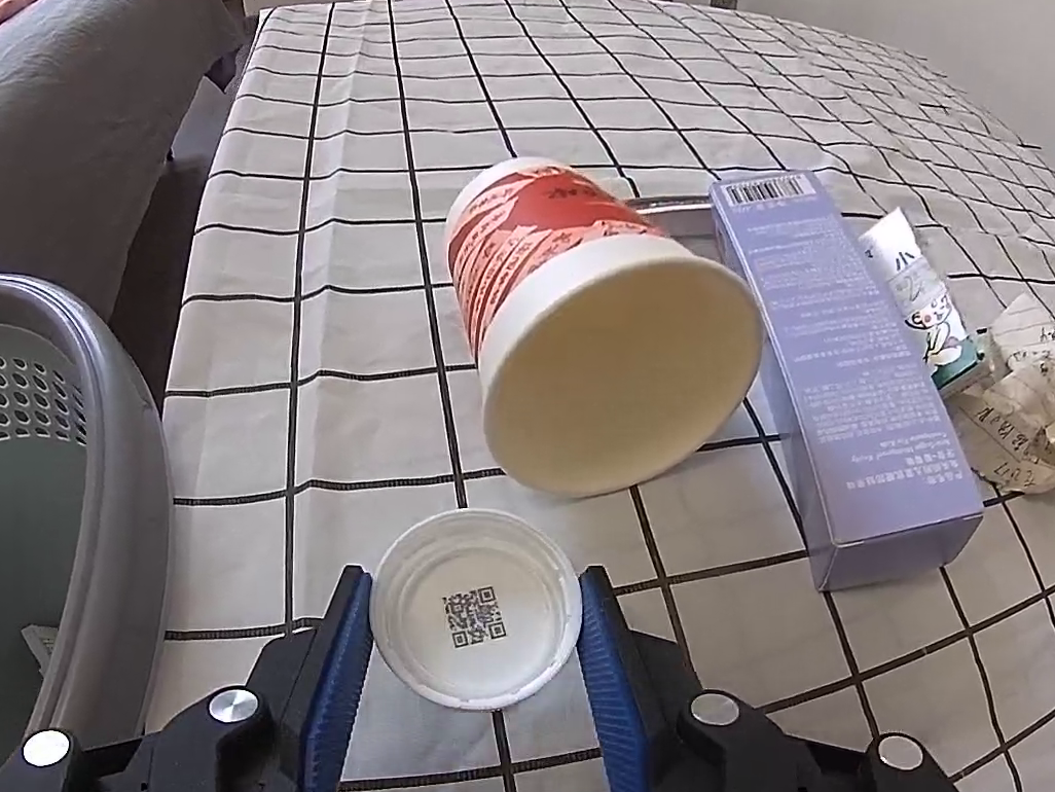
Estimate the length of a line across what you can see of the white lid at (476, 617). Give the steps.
True size ≈ 4.0 cm
Endpoints: (476, 509), (476, 709)
Size in the image = 709 - 509 = 200 px
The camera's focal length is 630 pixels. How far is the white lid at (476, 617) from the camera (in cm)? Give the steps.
Depth = focal length × true size / size in the image = 630 × 4.0 / 200 = 12.6 cm
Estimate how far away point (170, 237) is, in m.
0.950
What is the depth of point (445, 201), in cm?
24.1
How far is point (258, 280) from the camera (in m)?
0.210
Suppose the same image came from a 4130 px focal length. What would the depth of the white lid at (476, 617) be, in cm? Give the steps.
Depth = focal length × true size / size in the image = 4130 × 4.0 / 200 = 82.6 cm
